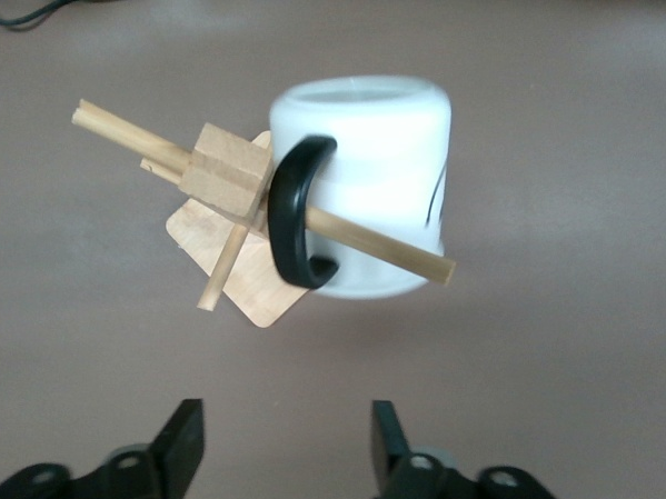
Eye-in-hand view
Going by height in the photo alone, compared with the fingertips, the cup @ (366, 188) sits higher.
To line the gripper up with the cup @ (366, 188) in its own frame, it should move 3.3 cm right and 9.6 cm up.
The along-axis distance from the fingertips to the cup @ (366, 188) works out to 3.3 cm.
